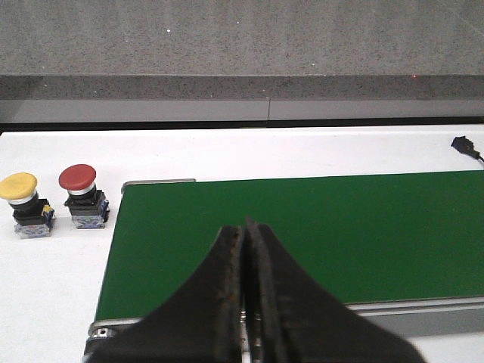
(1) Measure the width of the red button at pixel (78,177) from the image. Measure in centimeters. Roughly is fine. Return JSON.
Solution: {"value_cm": 4}
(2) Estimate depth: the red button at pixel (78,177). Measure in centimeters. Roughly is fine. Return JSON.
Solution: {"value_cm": 41}
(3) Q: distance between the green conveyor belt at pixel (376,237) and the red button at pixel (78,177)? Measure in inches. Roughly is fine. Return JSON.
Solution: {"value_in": 12}
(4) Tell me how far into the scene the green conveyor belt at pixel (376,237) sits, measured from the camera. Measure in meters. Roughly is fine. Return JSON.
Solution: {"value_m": 0.36}
